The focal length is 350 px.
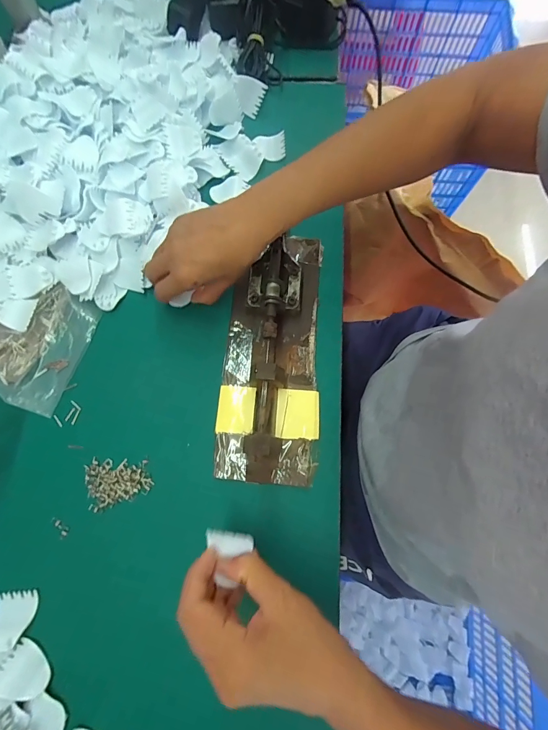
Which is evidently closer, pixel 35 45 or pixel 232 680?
pixel 232 680

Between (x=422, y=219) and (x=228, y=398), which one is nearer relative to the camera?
(x=228, y=398)

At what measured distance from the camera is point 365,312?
999 mm

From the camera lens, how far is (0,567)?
35.0 cm

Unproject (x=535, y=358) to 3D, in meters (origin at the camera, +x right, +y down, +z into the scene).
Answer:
(0.160, -0.004, 0.213)

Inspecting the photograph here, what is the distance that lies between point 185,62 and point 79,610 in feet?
2.077

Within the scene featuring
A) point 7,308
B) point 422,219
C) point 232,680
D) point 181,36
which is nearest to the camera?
point 232,680

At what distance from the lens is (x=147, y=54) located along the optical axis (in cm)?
43.8

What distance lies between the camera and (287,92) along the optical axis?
48.6cm

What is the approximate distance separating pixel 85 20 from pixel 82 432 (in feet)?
1.825

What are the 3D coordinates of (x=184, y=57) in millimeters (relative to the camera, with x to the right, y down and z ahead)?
(-113, -390, 441)

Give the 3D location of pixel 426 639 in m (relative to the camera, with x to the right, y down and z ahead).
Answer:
(0.389, 0.702, 0.892)

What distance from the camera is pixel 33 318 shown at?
1.265 feet

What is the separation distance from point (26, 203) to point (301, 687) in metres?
0.509

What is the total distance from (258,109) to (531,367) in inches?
18.21

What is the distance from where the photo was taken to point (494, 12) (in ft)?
3.290

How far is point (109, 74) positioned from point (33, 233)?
0.732 feet

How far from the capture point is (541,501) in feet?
0.653

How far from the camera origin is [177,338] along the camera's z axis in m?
0.436

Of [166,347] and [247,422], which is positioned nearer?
[247,422]

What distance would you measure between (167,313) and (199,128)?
24.3 cm

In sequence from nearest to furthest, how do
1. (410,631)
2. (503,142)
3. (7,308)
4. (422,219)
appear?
(503,142) → (7,308) → (422,219) → (410,631)

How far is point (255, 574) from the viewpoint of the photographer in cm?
25.5
